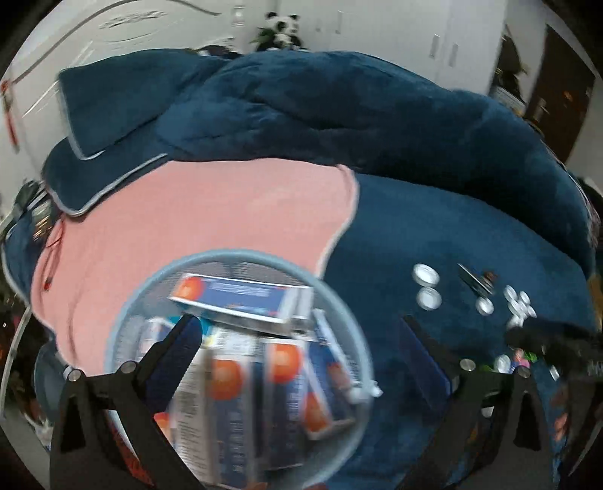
Point column 202, row 77 is how far from the camera? A rough figure will do.
465 mm
Can you estimate how far point column 378, row 284 is from point column 333, row 400? A rough figure will do.
179 mm
Of point column 333, row 400 and point column 436, row 287, which is a longer way from the camera?
point column 436, row 287
In this image, is point column 366, row 215 over 200 mm away from the camera?
yes
In terms of distance from the camera, does point column 378, row 284 exceed point column 365, row 76?
no
From where this photo was taken, how far away is point column 444, row 243? A rough figure will do.
355 mm
For the log: distance between point column 366, row 215 and point column 444, row 243? A rough figure will do.
151 mm
Find the real distance, not the image one, between point column 365, row 76 and point column 436, row 287. A rough figure will do.
426 mm
